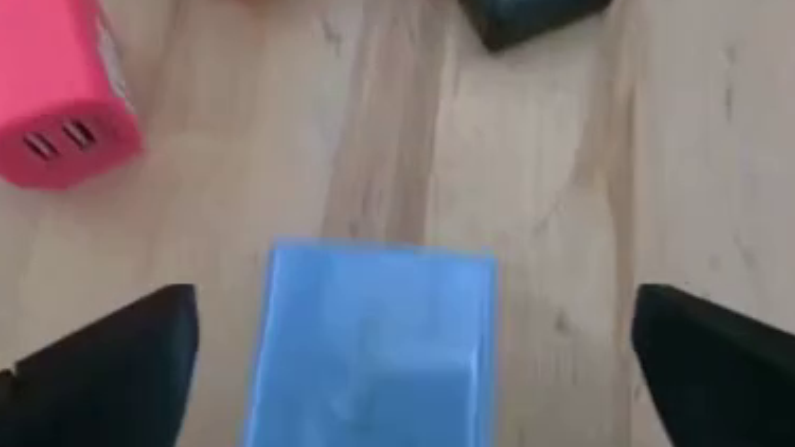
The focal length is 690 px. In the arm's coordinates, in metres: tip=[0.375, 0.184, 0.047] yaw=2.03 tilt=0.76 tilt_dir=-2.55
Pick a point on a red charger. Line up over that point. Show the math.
Red charger: pixel (28, 39)
Going straight down, the gripper lands at: (419, 329)
Offset right in the picture ≈ -0.079 m
Offset up in the picture ≈ 0.060 m
Picture right, in the arm's axes = (cos(yaw), sin(yaw)) = (cos(2.03), sin(2.03)) = (-0.443, 0.896)
Picture up, in the arm's axes = (-sin(yaw), cos(yaw)) = (-0.896, -0.443)
Move = offset right × picture right + offset up × picture up = -0.079 × (-0.443, 0.896) + 0.060 × (-0.896, -0.443) = (-0.019, -0.097) m
New position = tip + move = (0.375, 0.184) + (-0.019, -0.097) = (0.356, 0.087) m
Length of the move = √((-0.019)² + (-0.097)²) = 0.099 m
Lined up to begin with (within 0.02 m)? 0.099 ≥ 0.02, so no
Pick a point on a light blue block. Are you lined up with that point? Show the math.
Light blue block: pixel (367, 437)
Going straight down, the gripper lands at: (419, 329)
Offset right in the picture ≈ -0.010 m
Offset up in the picture ≈ -0.018 m
Picture right, in the arm's axes = (cos(yaw), sin(yaw)) = (cos(2.03), sin(2.03)) = (-0.443, 0.896)
Picture up, in the arm's axes = (-sin(yaw), cos(yaw)) = (-0.896, -0.443)
Move = offset right × picture right + offset up × picture up = -0.010 × (-0.443, 0.896) + (-0.018) × (-0.896, -0.443) = (0.021, -0.001) m
New position = tip + move = (0.375, 0.184) + (0.021, -0.001) = (0.396, 0.183) m
Length of the move = √(0.021² + (-0.001)²) = 0.021 m
Lined up (within 0.02 m)? 0.021 ≥ 0.02, so no
